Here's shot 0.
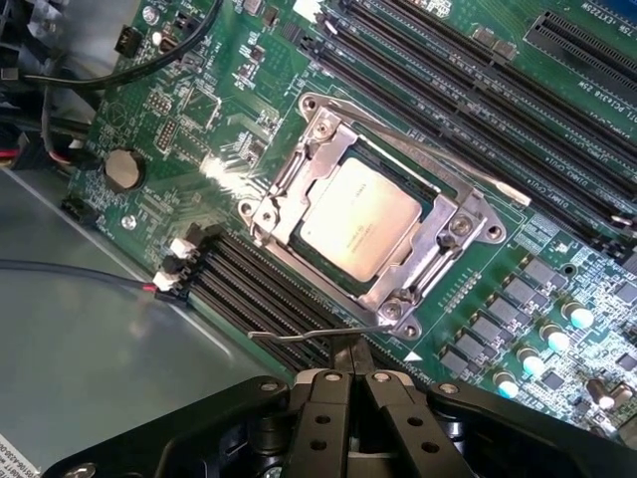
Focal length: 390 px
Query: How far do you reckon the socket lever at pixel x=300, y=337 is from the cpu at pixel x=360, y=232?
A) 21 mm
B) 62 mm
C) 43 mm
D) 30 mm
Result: B)
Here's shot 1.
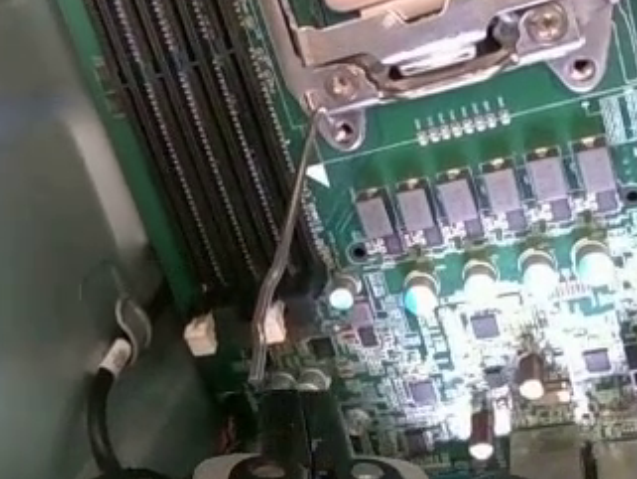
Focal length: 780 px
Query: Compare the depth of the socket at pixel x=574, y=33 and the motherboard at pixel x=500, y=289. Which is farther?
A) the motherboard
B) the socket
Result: A)
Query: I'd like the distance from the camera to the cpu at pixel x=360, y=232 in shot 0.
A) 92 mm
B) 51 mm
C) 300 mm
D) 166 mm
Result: D)
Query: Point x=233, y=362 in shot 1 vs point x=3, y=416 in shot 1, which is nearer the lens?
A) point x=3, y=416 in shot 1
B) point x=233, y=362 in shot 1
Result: A)
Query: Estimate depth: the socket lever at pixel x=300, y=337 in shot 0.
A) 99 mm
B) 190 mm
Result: B)
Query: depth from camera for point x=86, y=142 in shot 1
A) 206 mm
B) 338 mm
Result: A)
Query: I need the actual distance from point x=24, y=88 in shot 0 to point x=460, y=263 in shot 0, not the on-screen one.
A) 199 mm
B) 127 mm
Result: A)
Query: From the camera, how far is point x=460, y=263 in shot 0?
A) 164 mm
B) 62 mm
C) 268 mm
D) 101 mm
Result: A)
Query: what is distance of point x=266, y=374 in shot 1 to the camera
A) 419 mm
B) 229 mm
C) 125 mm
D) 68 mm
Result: B)
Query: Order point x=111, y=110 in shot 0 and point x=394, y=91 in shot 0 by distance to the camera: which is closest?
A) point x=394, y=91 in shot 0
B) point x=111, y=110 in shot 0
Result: A)
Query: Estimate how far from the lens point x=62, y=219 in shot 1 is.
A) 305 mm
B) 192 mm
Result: B)
